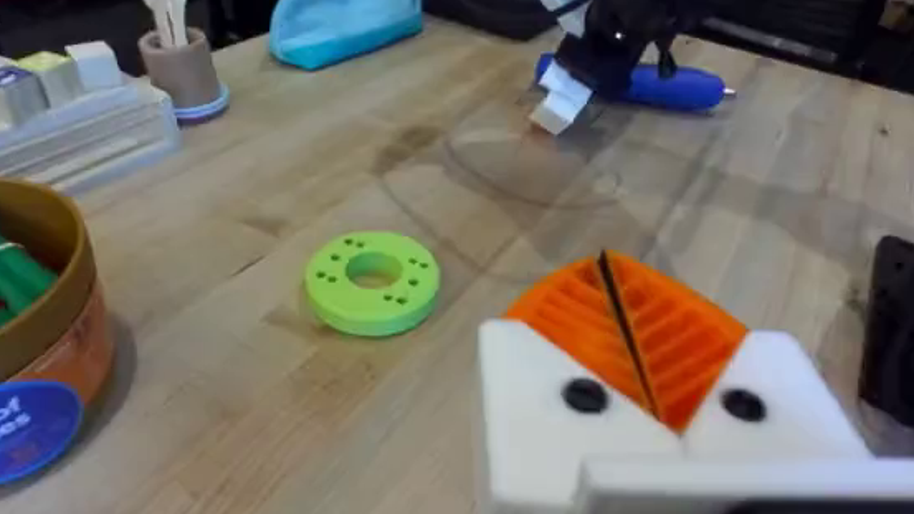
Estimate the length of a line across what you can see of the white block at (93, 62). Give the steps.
True size ≈ 3.7 cm
Edges: (87, 43), (102, 88)
Apparent size = sqrt((102 - 87)^2 + (88 - 43)^2) = 47 px
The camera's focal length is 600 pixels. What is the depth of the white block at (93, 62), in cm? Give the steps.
Depth = focal length * true size / apparent size = 600 * 3.7 / 47 = 47.2 cm
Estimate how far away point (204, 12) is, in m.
2.714
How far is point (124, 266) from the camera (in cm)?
41.1
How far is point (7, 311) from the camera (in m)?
0.285
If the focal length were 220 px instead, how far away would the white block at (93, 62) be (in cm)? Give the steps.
Depth = focal length * true size / apparent size = 220 * 3.7 / 47 = 17.3 cm
